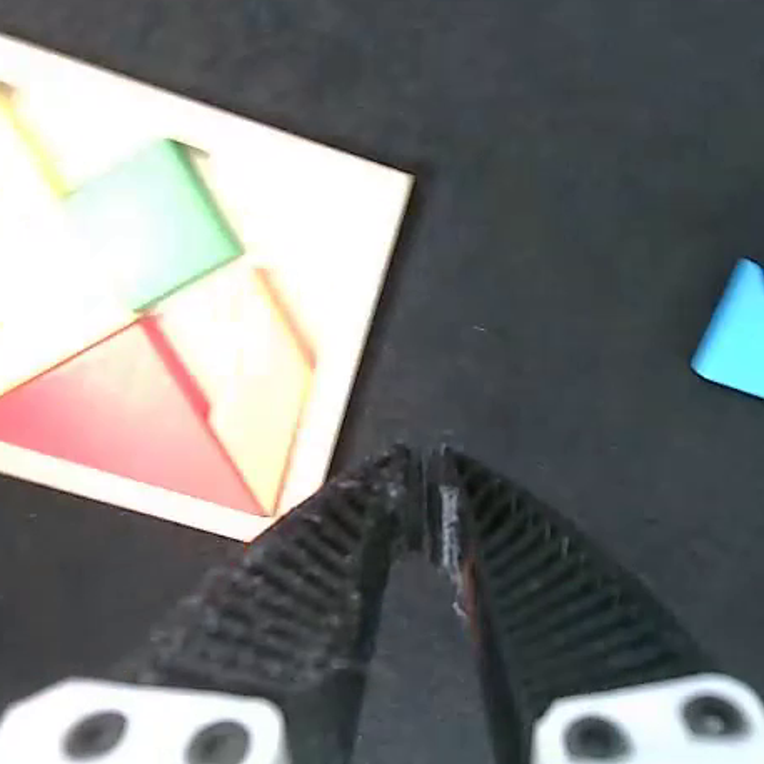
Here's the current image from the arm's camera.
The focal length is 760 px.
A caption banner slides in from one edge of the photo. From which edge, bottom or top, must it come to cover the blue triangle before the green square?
bottom
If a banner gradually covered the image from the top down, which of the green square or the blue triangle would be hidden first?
the green square
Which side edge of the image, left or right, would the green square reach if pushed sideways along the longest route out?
right
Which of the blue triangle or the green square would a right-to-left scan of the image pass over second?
the green square
